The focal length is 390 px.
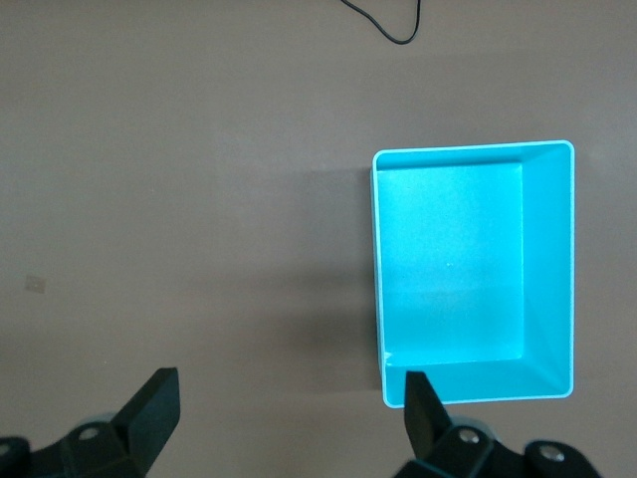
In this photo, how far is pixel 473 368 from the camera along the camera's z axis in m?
0.561

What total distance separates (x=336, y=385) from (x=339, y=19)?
1.759 ft

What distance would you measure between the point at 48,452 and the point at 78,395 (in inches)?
23.47

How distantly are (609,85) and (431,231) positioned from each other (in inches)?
12.94

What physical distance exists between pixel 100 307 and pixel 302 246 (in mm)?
319

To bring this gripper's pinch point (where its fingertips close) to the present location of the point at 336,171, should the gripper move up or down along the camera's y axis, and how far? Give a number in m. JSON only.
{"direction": "up", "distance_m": 0.159}

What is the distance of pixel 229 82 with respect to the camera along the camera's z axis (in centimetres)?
54.8

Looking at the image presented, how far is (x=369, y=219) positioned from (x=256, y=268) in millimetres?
182

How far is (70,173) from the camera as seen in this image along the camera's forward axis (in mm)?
559

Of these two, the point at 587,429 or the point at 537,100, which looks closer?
the point at 537,100

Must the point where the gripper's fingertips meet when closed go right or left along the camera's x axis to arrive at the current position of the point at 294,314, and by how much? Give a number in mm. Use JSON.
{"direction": "left", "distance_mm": 29}

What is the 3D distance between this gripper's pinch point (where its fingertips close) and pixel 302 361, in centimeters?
43.8

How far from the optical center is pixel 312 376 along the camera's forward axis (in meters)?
0.585

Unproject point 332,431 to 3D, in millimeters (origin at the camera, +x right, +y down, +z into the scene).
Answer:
(18, 296, 593)

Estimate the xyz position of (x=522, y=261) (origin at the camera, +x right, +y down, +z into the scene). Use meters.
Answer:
(0.298, 0.031, 0.567)

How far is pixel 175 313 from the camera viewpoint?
0.577 m

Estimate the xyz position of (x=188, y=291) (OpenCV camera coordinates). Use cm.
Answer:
(-19.8, 7.6, 57.4)

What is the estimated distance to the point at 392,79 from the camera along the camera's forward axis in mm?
547

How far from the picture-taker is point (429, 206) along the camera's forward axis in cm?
56.1

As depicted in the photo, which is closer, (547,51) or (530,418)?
(547,51)

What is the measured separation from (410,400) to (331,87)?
49.6cm

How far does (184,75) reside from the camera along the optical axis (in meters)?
0.547

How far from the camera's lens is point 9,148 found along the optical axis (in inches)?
21.90

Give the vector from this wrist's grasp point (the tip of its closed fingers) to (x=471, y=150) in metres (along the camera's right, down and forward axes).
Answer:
(0.196, -0.170, 0.309)
